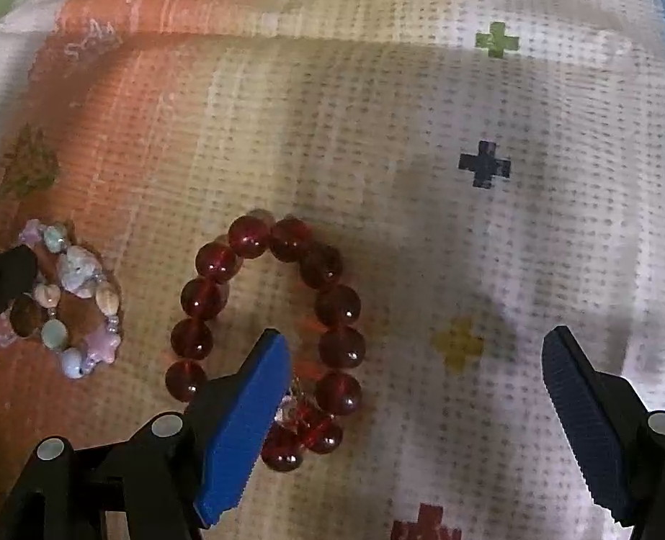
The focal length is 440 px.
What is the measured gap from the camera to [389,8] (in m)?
0.152

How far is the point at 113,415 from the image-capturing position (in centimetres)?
13.3

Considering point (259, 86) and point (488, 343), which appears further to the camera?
point (259, 86)

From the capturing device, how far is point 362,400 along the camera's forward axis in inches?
4.79

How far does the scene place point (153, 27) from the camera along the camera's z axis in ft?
0.563

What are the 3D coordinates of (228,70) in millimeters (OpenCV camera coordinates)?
(-43, -74, 155)

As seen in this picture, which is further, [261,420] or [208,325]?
[208,325]

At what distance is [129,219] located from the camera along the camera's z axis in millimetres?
148

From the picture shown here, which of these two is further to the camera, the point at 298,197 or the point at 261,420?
the point at 298,197

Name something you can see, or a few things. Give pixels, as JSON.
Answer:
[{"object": "red bracelet", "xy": [274, 326]}]

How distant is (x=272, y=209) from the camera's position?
139 millimetres

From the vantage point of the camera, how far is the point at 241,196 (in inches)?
5.59

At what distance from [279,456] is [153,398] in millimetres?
46

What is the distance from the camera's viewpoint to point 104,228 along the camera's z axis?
0.489 ft

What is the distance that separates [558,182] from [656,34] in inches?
3.89

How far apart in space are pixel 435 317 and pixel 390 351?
16mm

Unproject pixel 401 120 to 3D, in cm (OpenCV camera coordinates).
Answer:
(2.2, -4.9, 13.8)

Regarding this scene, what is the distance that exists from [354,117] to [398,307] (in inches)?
2.53
